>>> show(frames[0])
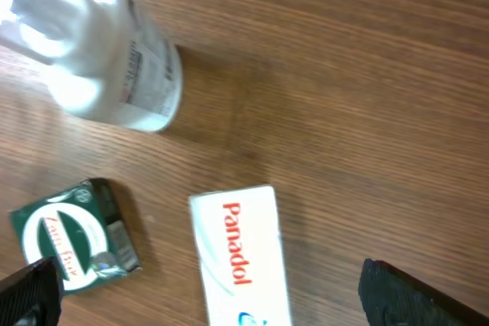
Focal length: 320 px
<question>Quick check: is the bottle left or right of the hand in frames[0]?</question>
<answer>Left</answer>
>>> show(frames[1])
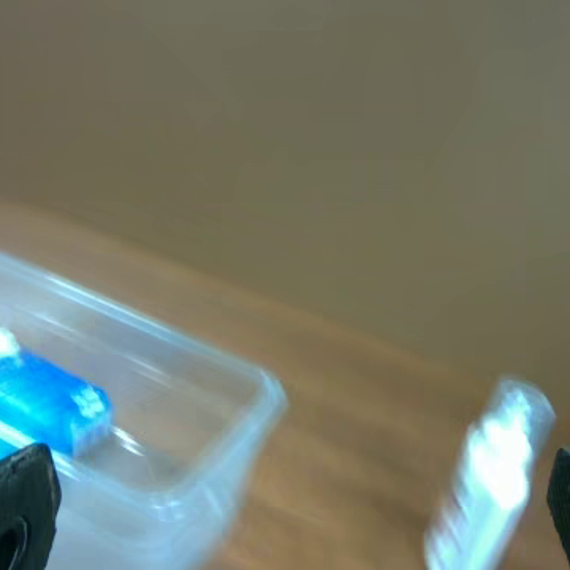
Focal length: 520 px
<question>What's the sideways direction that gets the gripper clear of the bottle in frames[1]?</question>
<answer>Left</answer>
